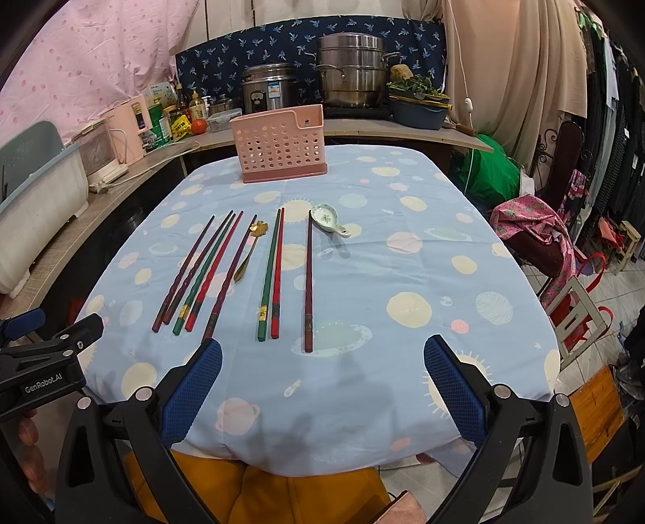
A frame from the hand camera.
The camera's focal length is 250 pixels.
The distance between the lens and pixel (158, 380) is 19.7 cm.
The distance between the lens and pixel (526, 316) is 21.8 cm.
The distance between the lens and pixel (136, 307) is 26.7 cm.
